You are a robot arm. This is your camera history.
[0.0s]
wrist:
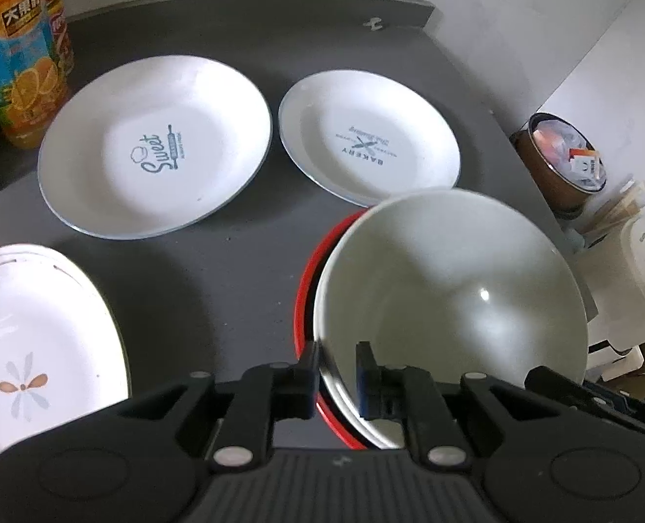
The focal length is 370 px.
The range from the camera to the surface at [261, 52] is 15.0 in.
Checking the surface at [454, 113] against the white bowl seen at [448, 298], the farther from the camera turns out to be the surface at [454, 113].
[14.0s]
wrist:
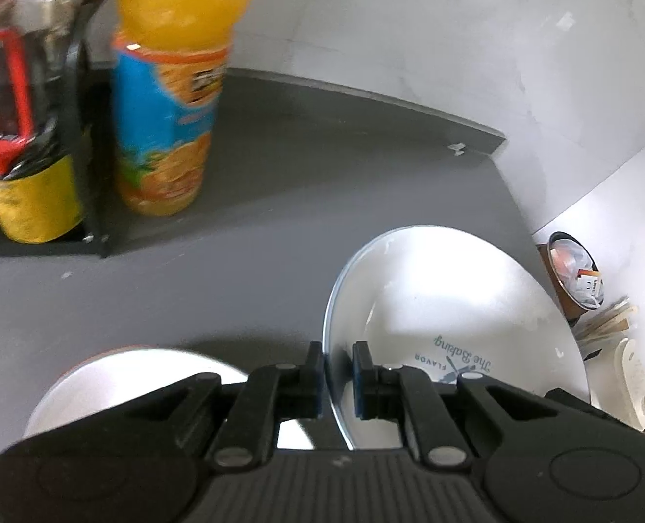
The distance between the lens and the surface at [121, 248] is 11.2 in.
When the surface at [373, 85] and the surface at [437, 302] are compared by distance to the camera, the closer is the surface at [437, 302].
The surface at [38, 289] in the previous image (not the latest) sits 8.3 in from the camera.
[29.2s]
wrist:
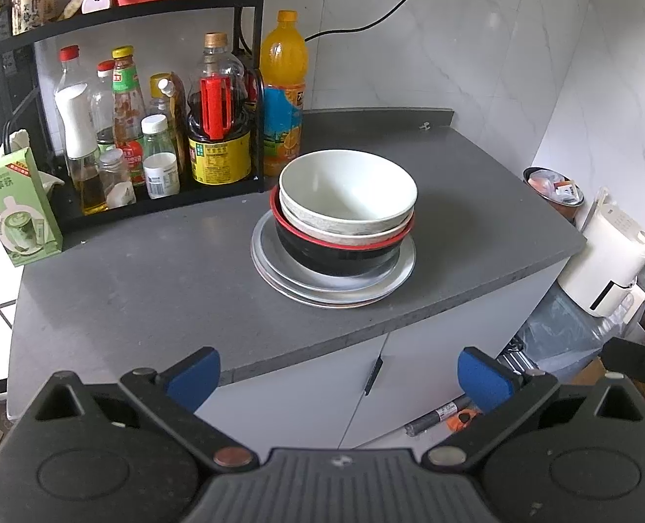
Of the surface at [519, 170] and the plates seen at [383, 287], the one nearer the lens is the plates seen at [383, 287].
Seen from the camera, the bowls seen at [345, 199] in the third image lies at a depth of 18.7 in.
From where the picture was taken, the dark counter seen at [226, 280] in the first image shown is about 10.5 in away.
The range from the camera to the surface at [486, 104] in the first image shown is 31.3 in.
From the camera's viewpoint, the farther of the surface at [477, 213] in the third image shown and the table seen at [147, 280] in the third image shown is the surface at [477, 213] in the third image shown.
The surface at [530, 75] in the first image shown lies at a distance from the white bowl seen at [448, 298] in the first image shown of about 32.3 in.
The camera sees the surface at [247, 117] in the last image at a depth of 20.8 in.
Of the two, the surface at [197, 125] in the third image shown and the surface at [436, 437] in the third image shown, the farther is the surface at [436, 437] in the third image shown.
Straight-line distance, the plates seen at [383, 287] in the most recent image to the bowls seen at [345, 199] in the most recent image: 5.1 in.
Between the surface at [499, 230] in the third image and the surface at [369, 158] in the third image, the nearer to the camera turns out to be the surface at [369, 158] in the third image.
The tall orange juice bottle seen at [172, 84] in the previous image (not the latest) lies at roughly 7.4 in from the camera.
